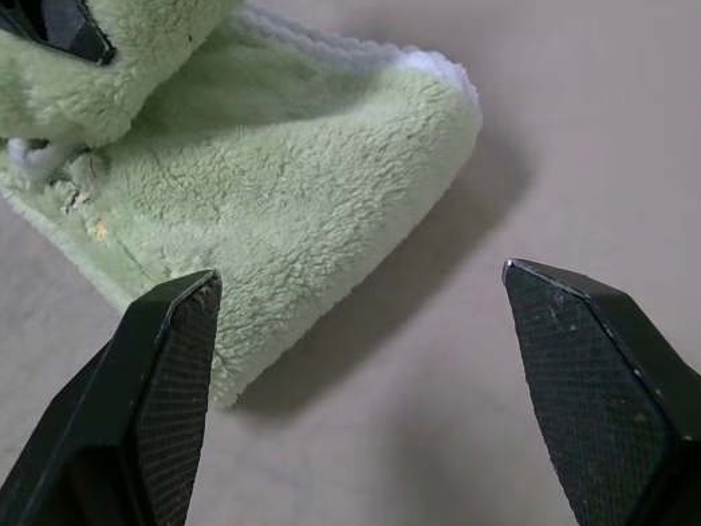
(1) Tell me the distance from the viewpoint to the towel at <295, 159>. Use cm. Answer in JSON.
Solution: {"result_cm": 14.8}
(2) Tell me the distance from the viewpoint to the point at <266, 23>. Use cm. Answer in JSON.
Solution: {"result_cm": 19.1}
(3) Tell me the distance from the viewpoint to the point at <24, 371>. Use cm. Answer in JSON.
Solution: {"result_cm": 15.0}
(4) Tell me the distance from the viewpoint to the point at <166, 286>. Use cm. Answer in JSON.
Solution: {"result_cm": 8.8}
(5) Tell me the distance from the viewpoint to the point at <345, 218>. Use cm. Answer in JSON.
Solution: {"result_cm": 14.0}
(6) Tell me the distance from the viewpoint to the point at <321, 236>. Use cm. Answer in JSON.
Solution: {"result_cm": 13.8}
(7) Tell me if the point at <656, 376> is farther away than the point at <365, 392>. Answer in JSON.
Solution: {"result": false}
